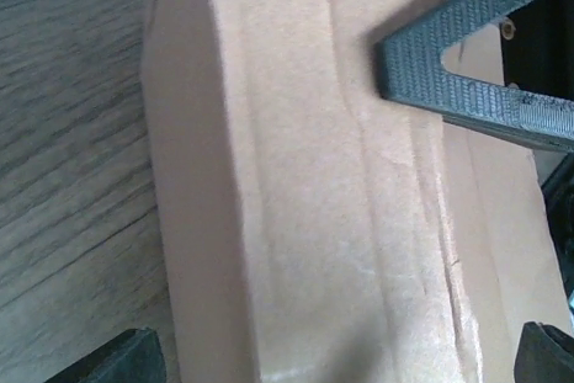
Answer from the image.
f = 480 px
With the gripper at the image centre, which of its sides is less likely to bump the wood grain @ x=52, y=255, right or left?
Right.
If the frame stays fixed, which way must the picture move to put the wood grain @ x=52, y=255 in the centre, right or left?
Right.
